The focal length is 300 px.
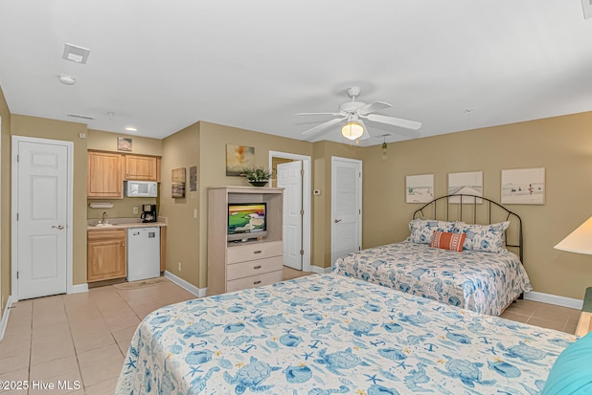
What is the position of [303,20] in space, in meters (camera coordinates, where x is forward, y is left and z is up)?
(1.86, -0.04, 1.09)

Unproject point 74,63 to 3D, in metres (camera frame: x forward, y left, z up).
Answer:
(2.46, 1.79, 1.08)

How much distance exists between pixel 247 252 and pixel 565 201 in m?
4.14

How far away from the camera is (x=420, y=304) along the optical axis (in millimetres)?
1899

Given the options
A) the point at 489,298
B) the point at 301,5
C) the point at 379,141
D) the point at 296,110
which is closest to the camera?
the point at 301,5

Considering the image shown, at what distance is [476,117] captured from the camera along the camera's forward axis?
3.90 m

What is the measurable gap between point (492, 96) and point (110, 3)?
3.40m

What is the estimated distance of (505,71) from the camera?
2.53 meters

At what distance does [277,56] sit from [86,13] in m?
1.21

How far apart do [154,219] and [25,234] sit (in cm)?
180

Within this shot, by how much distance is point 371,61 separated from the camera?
7.77ft

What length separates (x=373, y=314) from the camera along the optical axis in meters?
1.74

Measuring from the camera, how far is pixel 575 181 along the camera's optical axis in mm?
3703

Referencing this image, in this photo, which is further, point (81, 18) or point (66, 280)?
point (66, 280)

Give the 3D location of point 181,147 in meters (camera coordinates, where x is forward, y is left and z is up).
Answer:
(4.77, 1.80, 0.78)

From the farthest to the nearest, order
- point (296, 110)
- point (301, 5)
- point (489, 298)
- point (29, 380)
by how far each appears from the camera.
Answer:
point (296, 110) > point (489, 298) > point (29, 380) > point (301, 5)

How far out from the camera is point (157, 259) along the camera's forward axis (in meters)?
5.20

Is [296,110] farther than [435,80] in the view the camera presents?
Yes

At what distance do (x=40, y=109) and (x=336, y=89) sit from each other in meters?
3.61

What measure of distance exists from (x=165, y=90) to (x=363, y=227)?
4308 mm

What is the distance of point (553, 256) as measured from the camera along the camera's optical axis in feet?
12.7

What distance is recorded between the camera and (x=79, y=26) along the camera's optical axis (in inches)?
76.7

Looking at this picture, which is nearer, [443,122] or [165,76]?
[165,76]
